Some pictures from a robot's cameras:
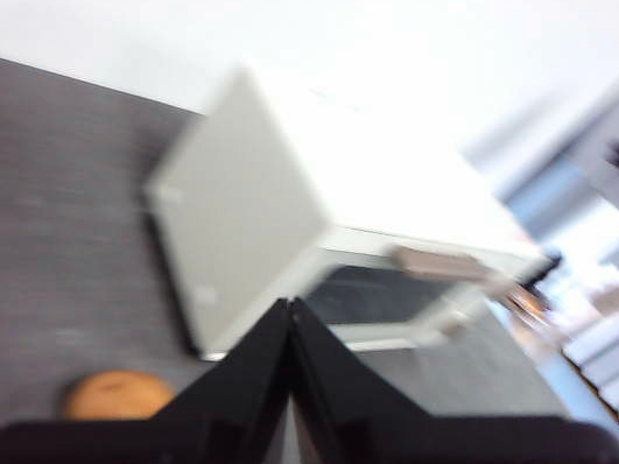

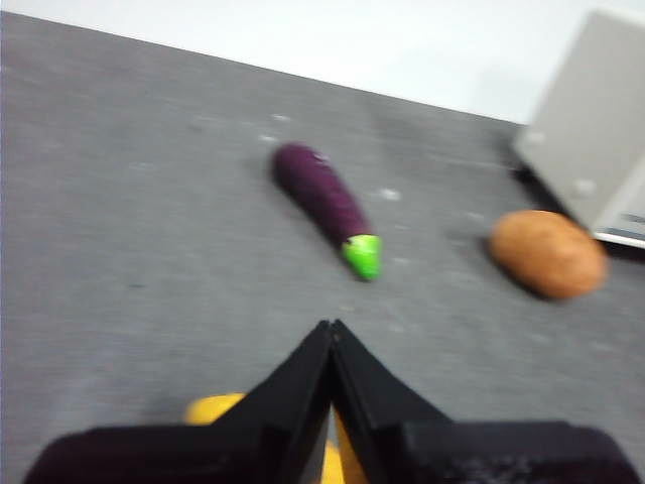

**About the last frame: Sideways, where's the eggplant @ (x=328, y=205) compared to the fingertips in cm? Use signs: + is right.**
-0.3

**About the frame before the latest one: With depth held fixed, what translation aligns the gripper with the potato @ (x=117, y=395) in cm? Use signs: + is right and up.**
-11.2, -16.2

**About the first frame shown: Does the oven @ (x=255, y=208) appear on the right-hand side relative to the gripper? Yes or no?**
No

